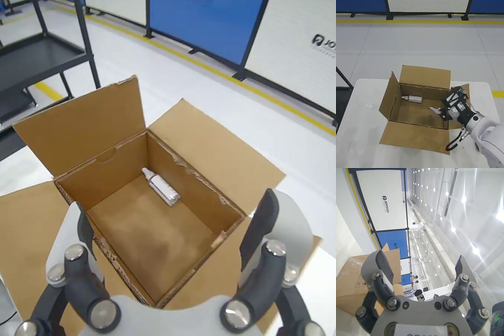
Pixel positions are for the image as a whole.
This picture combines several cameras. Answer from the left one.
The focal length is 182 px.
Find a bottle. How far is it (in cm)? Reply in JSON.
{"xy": [162, 187], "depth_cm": 48.3}
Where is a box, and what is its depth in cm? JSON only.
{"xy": [102, 173], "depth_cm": 42.2}
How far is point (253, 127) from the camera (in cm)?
169.1
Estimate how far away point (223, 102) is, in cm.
184.8
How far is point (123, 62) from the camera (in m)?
2.04
